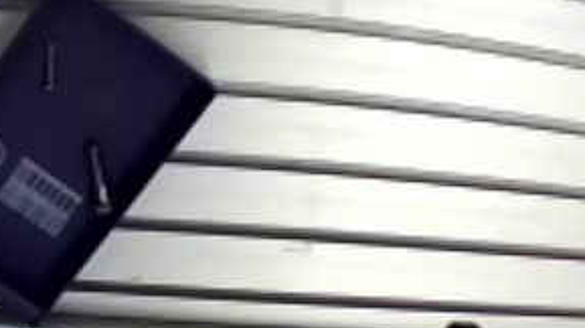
| the white label depth estimate | 51.2 cm |
| depth reading for the shorter bolt | 49.0 cm |
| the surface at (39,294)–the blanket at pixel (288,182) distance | Not found |
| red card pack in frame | Nope |
